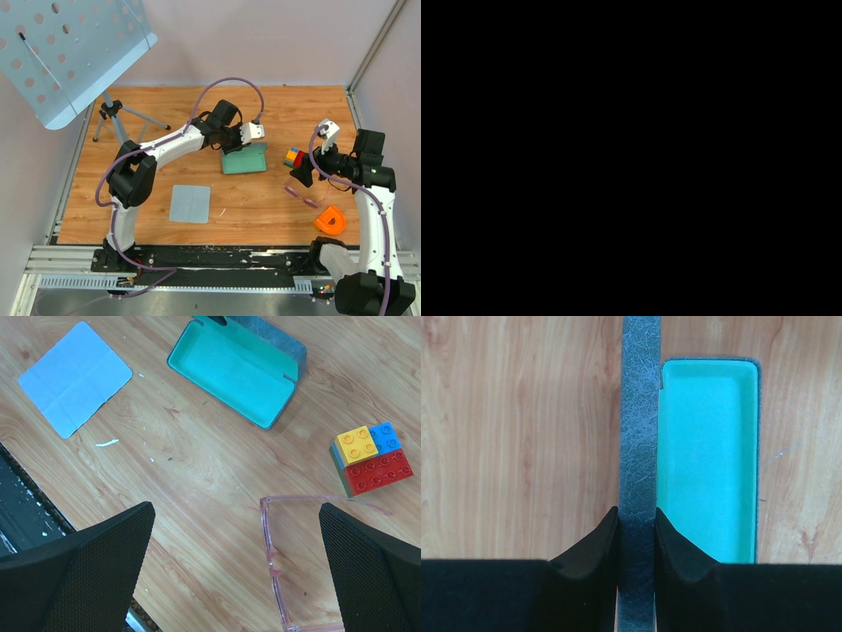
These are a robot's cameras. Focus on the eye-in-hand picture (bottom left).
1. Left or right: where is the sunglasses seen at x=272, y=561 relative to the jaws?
right
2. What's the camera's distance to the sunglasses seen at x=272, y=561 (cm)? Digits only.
30.3
